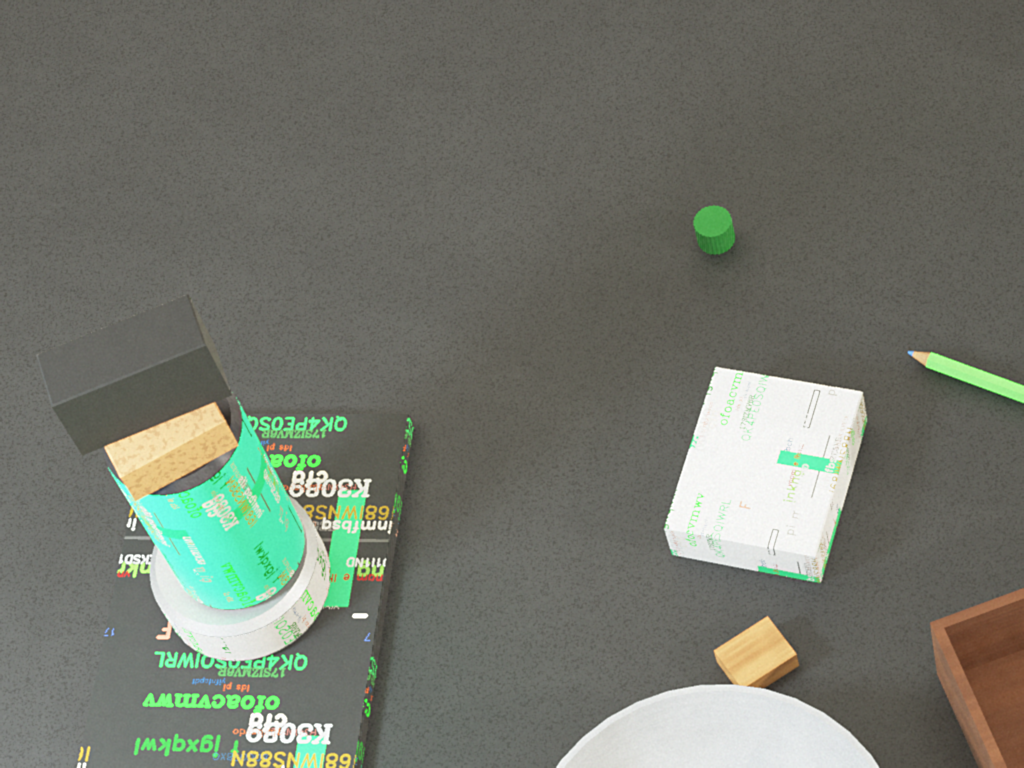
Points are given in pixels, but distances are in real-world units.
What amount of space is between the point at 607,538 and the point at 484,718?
0.111 metres

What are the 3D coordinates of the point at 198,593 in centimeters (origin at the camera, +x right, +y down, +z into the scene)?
(-15.1, 10.1, 134.8)

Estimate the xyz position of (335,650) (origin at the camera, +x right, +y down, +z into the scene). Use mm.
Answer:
(-87, 131, 1377)

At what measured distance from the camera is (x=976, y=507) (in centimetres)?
136.2

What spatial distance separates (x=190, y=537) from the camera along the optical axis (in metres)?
1.293

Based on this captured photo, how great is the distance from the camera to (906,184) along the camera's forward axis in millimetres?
1469

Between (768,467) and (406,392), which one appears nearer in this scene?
(768,467)

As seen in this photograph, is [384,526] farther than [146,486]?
Yes

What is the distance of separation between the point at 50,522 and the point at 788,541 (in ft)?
1.282

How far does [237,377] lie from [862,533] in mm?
346

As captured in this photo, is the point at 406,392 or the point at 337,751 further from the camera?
the point at 406,392

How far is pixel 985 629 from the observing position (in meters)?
1.286

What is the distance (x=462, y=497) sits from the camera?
142.0cm

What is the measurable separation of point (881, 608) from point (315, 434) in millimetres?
307

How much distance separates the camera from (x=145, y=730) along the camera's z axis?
1374 millimetres

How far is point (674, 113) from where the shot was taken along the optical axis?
1.522m

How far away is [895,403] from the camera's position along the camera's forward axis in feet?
4.597
